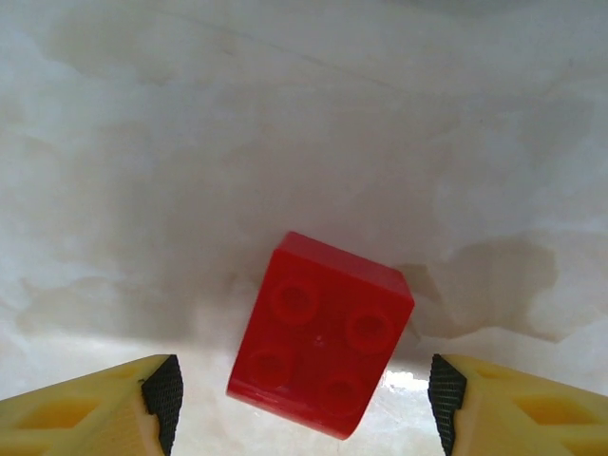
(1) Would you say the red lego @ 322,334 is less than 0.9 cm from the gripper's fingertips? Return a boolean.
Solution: False
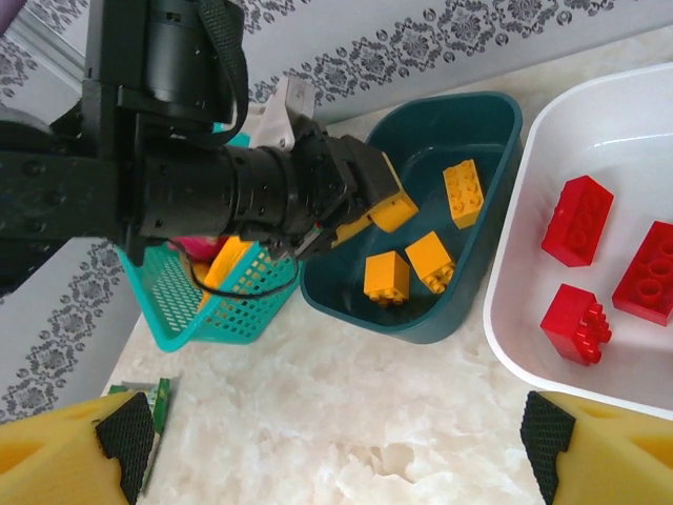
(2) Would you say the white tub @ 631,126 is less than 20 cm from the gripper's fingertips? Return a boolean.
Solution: False
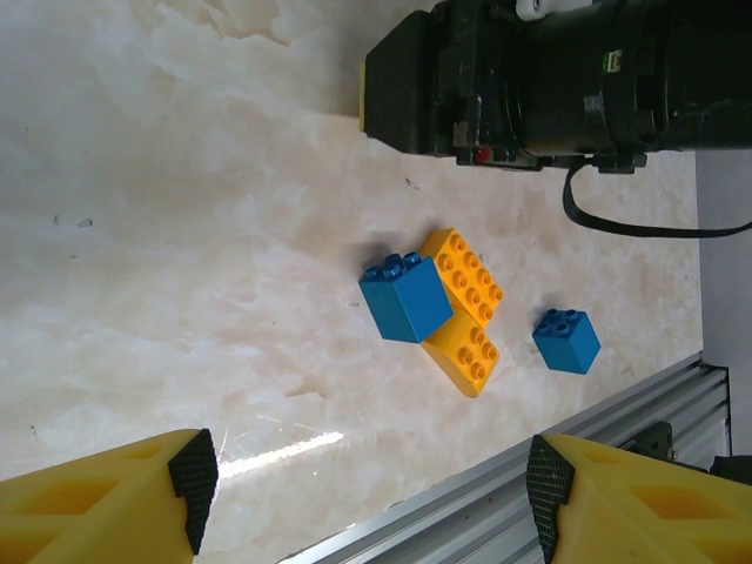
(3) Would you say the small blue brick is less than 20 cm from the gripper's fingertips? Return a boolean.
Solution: False
